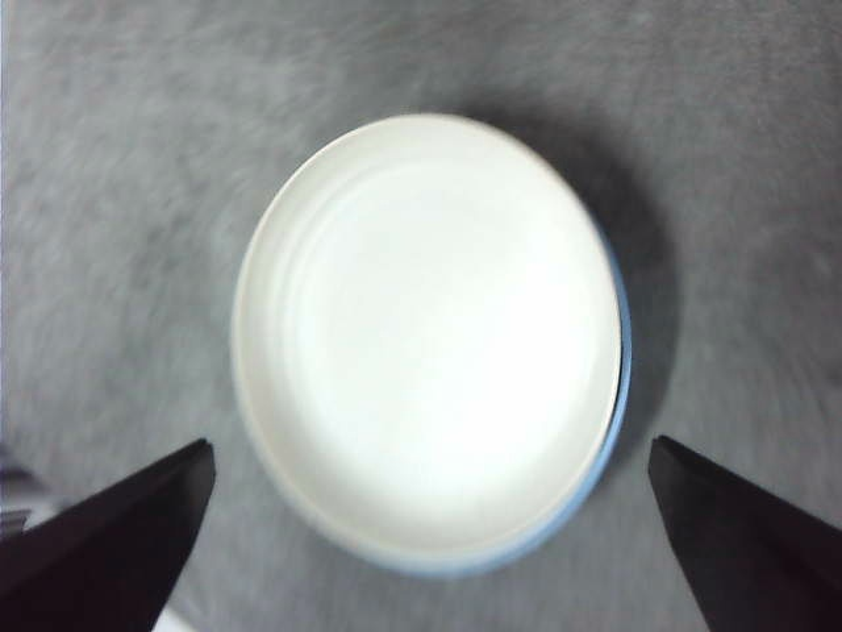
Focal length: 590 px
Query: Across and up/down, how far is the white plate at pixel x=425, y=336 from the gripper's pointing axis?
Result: Move 0.3 cm left and 4.2 cm down.
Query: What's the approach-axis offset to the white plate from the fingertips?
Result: 15.9 cm more.
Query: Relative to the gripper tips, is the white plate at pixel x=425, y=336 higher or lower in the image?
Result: The white plate at pixel x=425, y=336 is higher in the image.
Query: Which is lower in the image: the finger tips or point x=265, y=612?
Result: Point x=265, y=612 is lower in the image.
